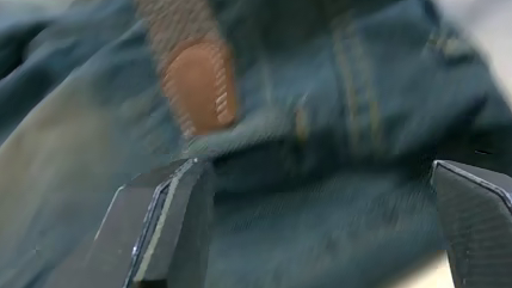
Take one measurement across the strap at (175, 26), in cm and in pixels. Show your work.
True size ≈ 3.1 cm
Endpoints: (149, 35), (213, 15)
Size in the image = √((213 − 149)² + (35 − 15)²) = 67 px
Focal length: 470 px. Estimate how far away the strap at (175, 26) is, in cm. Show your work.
Distance = focal length × true size ÷ size in the image = 470 × 3.1 ÷ 67 = 21.7 cm
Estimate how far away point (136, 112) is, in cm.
25.3
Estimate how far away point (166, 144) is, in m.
0.23
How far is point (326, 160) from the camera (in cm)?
18.9
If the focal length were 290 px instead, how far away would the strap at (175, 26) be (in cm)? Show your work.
Distance = focal length × true size ÷ size in the image = 290 × 3.1 ÷ 67 = 13.4 cm
